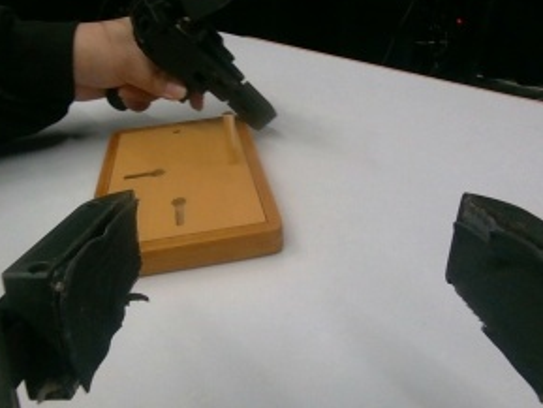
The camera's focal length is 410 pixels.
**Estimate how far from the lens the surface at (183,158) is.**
Depth: 33.3 cm.

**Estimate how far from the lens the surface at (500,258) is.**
Depth: 8.1 cm.

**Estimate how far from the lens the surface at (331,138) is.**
Depth: 38.0 cm.

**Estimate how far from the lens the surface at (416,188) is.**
Depth: 30.8 cm.

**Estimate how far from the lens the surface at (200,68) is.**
Depth: 32.9 cm.

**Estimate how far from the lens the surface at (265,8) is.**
Depth: 163.5 cm.

